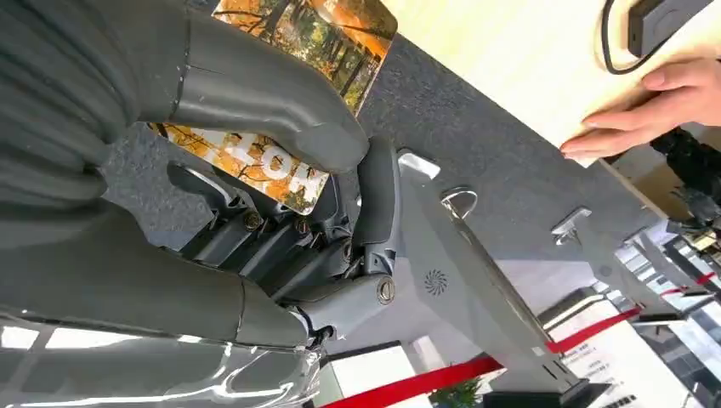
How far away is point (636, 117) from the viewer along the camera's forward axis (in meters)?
0.36

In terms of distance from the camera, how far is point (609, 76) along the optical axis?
329 millimetres

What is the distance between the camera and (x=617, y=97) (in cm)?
35.9

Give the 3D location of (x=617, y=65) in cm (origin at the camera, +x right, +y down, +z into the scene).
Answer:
(22.4, -12.4, 31.8)

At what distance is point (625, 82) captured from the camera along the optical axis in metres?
0.34

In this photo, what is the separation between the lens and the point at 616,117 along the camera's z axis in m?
0.36

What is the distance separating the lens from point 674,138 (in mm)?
1582

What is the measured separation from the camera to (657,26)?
27.1cm

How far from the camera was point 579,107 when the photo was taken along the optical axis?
0.35m

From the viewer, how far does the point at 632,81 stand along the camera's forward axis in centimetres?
34.8
